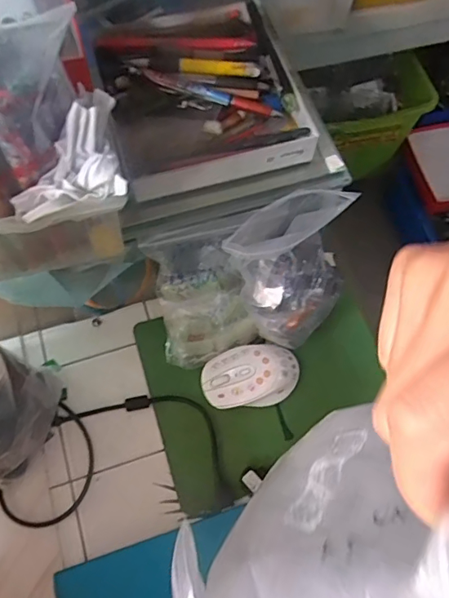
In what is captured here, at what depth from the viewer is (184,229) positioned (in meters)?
0.452

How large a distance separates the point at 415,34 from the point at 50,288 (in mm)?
1006

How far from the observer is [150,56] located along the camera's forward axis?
0.460 meters

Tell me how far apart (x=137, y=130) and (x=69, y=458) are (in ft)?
1.085

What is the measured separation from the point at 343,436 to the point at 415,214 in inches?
48.77

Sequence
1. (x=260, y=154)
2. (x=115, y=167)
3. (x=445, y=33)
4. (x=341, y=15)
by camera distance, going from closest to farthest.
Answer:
(x=115, y=167), (x=260, y=154), (x=341, y=15), (x=445, y=33)

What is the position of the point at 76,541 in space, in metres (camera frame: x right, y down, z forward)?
(-0.142, 0.232, 0.469)

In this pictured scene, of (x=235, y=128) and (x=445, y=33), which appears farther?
(x=445, y=33)

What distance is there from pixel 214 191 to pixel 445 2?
2.887ft

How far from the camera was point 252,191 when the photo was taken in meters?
0.459

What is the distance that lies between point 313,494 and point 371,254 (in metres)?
1.226

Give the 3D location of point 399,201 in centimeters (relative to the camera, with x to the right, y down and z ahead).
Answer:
(48.5, -26.8, 137.5)

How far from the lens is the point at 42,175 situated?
335 millimetres

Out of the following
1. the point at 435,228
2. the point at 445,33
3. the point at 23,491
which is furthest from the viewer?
the point at 435,228

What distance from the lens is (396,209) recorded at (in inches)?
54.33

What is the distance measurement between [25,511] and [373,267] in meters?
1.152

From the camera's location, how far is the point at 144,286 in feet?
1.872

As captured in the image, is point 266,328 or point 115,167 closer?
point 115,167

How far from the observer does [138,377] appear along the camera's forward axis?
53.2cm

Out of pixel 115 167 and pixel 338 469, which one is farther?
pixel 115 167

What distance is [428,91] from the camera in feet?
4.422

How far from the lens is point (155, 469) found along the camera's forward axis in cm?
50.1

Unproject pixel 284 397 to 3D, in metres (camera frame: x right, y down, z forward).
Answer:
(0.064, 0.105, 0.525)
